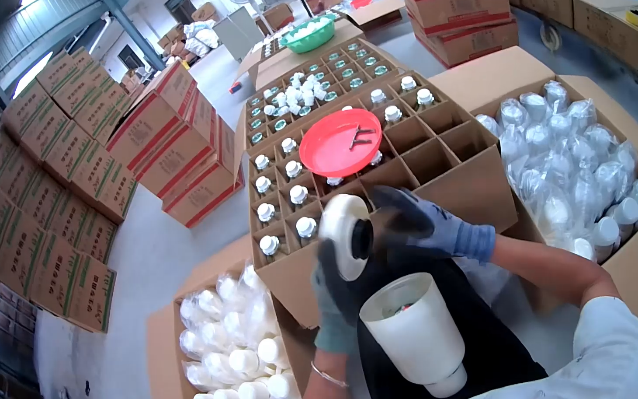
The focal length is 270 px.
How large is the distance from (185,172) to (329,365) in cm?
155.6

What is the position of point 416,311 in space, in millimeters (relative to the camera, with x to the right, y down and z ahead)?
(130, 156, 327)

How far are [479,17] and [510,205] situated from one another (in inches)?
46.58

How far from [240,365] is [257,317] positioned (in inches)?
8.21

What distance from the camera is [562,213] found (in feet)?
1.556

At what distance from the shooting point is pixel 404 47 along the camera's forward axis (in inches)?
75.35

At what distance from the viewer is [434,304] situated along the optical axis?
34.1 cm

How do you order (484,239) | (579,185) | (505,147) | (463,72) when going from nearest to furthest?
(484,239) < (579,185) < (505,147) < (463,72)

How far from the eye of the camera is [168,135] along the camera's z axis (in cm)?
140.0

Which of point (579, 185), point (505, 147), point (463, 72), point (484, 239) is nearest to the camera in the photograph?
point (484, 239)

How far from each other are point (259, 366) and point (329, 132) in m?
0.797

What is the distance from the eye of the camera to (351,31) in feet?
4.285

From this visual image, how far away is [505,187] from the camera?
1.782ft

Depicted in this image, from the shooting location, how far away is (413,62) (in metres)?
1.906

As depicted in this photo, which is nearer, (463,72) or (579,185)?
(579,185)

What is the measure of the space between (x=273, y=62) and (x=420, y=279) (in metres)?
1.595

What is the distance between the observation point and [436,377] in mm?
334

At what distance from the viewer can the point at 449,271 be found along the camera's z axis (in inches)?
16.80

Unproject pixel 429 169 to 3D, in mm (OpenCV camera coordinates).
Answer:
(288, -78, 655)

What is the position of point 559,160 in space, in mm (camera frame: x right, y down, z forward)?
(710, -109, 552)

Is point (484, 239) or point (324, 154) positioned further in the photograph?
point (324, 154)

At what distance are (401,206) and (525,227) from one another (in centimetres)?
50.1

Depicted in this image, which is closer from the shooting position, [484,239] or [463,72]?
[484,239]
